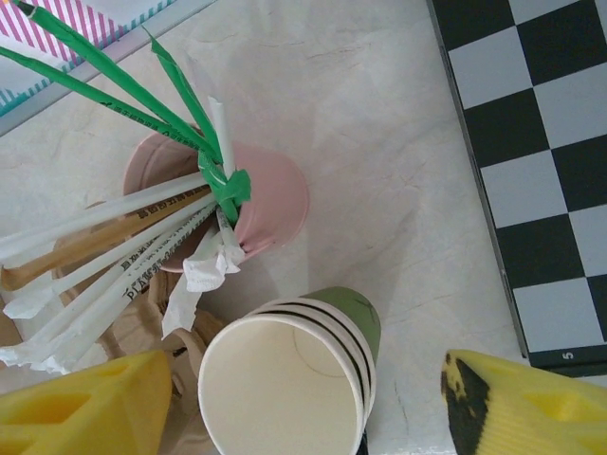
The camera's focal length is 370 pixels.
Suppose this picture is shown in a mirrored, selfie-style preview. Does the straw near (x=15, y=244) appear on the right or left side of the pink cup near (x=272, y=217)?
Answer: Right
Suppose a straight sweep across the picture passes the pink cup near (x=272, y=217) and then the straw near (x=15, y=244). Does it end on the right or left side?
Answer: Left
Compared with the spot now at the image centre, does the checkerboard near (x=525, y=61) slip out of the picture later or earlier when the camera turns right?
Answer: Later
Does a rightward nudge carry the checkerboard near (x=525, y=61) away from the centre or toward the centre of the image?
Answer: Away from the centre
